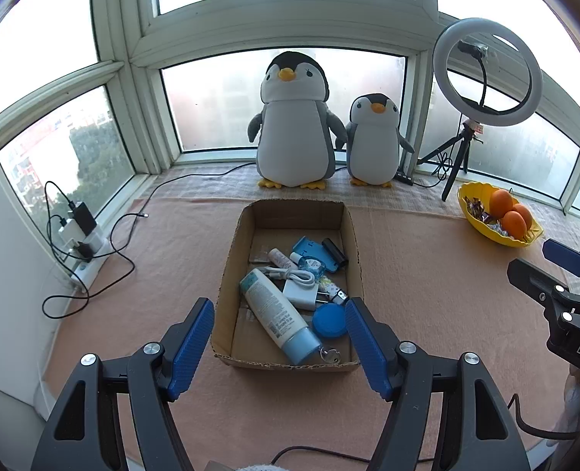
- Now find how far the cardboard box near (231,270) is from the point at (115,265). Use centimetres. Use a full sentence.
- The actual distance between the point at (115,265) and the cardboard box near (231,270) is close to 28.0 cm.
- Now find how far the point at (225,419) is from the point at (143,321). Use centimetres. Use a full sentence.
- The actual distance between the point at (143,321) and the point at (225,419) is close to 19.8 cm.
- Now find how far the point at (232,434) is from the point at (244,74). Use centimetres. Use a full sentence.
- The actual distance between the point at (244,74) and the point at (232,434) is close to 69.0 cm.
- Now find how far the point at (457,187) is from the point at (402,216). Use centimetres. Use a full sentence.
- The actual distance between the point at (402,216) and the point at (457,187) is close to 27.2 cm.
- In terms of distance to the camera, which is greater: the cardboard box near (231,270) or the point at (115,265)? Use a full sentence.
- Of the cardboard box near (231,270) and the point at (115,265), the one farther from the camera is the point at (115,265).
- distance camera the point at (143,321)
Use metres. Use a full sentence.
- Looking through the camera, the point at (143,321) is about 0.302 m away.
